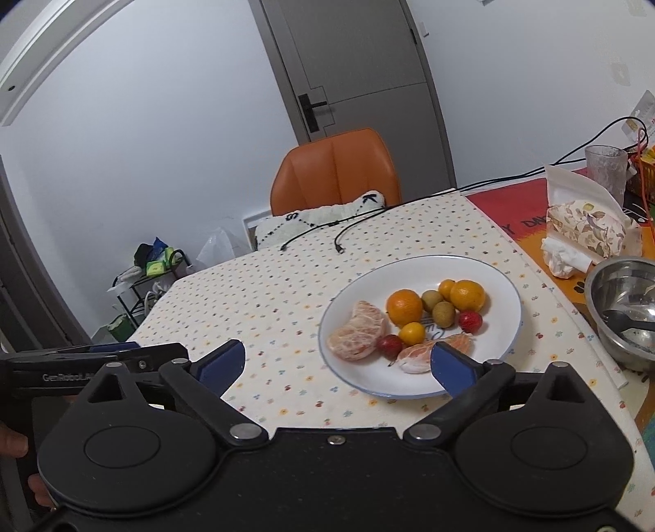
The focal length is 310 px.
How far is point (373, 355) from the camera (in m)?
0.300
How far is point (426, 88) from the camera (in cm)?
153.7
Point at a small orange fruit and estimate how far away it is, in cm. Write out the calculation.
Location: (403, 305)
Endpoints: (387, 313), (421, 301)
Apparent size = sqrt((421 - 387)^2 + (313 - 301)^2) = 36 px
Real size ≈ 3.8 cm
Distance = focal length * real size / apparent size = 310 * 3.8 / 36 = 32.7 cm
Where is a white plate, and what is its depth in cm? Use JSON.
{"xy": [371, 375], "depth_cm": 27.6}
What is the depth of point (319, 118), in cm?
161.1
